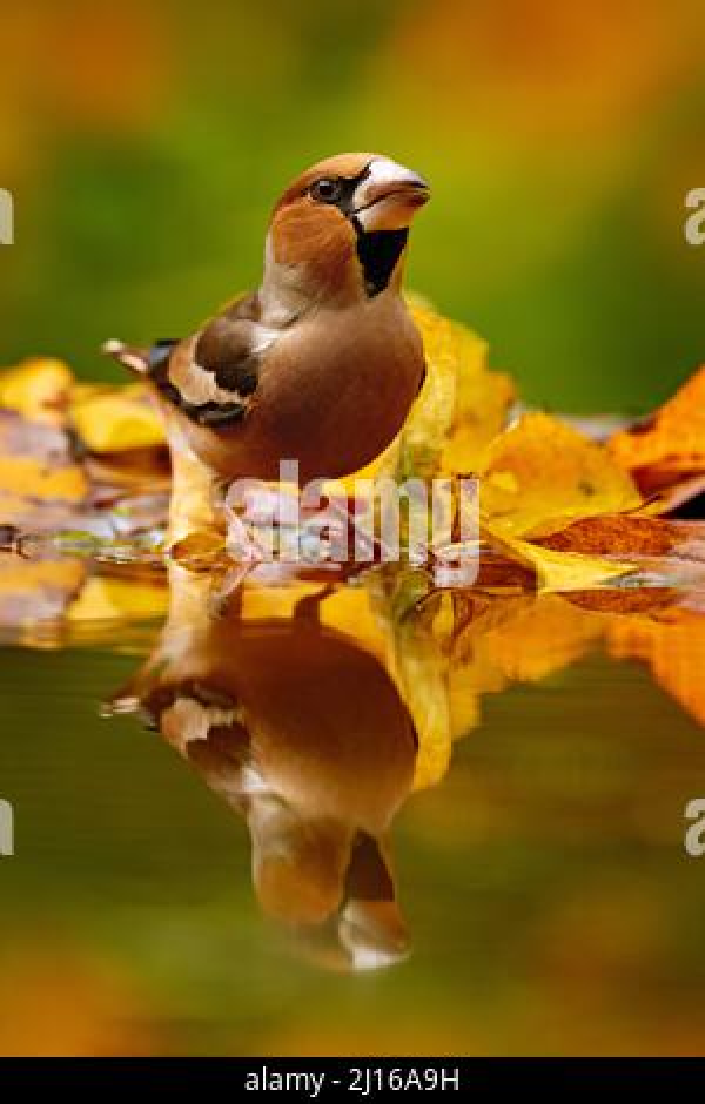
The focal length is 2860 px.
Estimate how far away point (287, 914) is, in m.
0.45
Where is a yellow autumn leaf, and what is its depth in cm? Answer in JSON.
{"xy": [445, 405], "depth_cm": 78.9}
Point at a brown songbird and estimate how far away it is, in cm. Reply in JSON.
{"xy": [304, 337], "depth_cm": 74.4}
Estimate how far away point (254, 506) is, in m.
0.81
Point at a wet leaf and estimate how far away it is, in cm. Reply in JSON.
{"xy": [560, 564], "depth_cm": 70.9}
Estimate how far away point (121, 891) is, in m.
0.45
